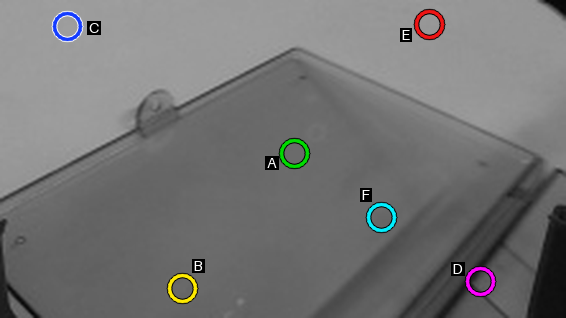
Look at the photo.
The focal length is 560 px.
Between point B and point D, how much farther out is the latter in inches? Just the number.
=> 2.0
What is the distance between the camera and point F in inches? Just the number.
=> 9.5
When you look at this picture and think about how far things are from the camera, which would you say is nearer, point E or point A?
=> point A
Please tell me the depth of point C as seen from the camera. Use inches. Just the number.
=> 9.6
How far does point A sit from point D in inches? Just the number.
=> 3.7
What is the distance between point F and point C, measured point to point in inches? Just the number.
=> 6.4
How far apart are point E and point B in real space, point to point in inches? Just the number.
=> 9.6
